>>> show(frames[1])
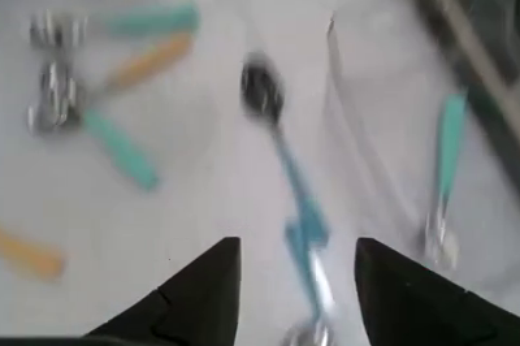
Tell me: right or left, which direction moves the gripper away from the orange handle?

right

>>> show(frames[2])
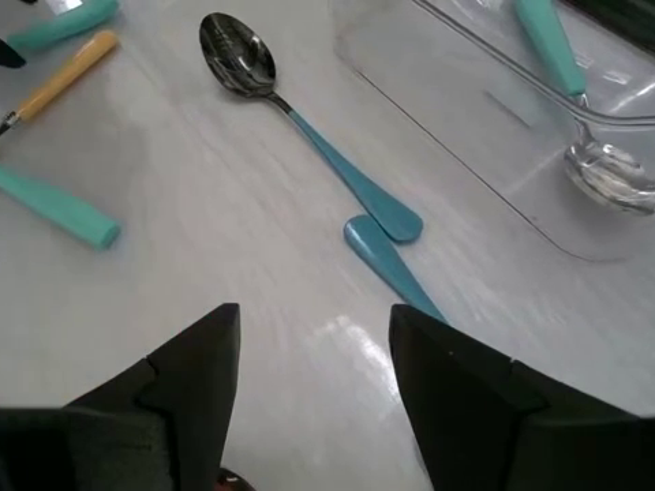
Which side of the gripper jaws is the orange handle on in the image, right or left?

left

